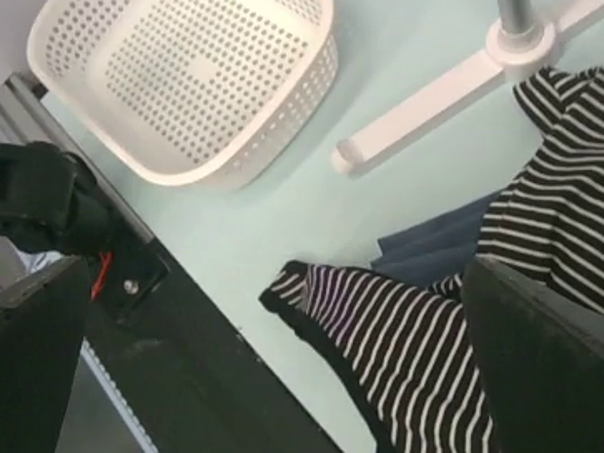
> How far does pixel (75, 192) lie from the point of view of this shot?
24.0 inches.
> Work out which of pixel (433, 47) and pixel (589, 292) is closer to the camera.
Pixel (589, 292).
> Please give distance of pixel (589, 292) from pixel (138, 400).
15.3 inches.
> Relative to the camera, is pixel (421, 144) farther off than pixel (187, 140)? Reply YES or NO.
NO.
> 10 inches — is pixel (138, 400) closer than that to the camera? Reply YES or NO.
NO.
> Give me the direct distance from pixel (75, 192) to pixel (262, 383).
9.9 inches.
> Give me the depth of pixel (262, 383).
21.6 inches.
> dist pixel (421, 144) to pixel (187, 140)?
9.6 inches.
